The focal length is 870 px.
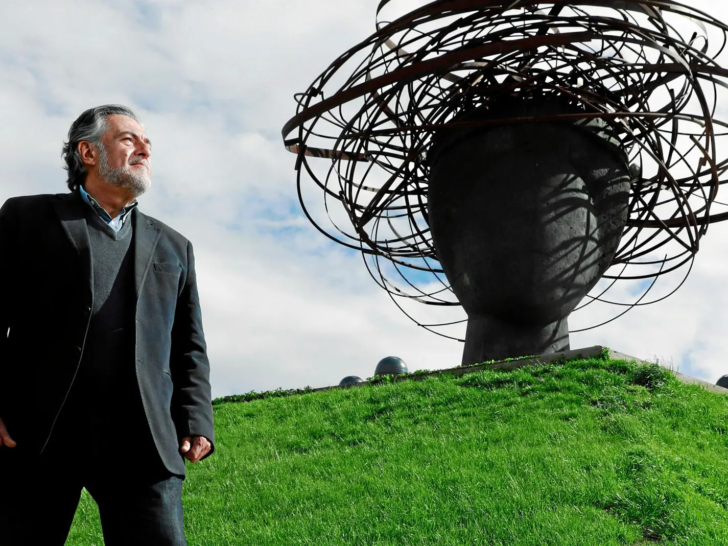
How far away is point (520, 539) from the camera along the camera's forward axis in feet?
17.1

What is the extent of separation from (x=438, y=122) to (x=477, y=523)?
261 inches

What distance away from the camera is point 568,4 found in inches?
358

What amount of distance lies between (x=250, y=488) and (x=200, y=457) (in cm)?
422

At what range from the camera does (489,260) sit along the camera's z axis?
33.4 ft

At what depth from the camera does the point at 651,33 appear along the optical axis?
8879mm

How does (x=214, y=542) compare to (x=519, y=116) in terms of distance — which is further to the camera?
(x=519, y=116)

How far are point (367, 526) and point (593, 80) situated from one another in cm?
674

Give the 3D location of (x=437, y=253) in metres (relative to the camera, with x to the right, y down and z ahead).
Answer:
(0.95, -0.25, 11.19)

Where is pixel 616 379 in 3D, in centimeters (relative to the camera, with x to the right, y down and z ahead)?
(261, 110, 898)

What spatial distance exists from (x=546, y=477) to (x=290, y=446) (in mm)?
3003

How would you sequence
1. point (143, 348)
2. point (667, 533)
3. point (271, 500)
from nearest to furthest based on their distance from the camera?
point (143, 348)
point (667, 533)
point (271, 500)

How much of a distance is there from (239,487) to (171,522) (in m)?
4.57

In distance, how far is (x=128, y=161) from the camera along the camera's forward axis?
2950 millimetres

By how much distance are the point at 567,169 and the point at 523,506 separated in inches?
211

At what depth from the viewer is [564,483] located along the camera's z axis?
6119 millimetres

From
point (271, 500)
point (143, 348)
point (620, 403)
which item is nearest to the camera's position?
point (143, 348)

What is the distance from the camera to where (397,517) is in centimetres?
572

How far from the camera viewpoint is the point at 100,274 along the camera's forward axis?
9.31 feet

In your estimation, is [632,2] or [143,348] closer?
[143,348]

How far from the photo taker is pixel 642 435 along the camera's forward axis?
735 cm

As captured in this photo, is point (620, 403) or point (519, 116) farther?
point (519, 116)

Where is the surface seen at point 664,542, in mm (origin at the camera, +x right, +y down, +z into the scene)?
(1849, 1657, 5343)
